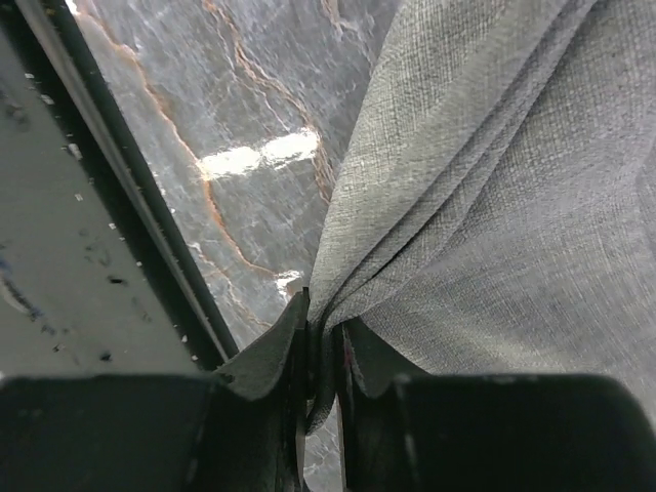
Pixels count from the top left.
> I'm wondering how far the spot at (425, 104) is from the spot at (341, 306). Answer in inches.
about 2.5 inches
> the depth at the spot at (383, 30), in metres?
about 0.107 metres
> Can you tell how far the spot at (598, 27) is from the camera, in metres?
about 0.096 metres
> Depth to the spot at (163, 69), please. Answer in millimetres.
about 121 millimetres
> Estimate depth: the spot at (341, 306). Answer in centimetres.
about 12.4 centimetres
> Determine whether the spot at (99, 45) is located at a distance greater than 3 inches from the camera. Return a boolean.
true
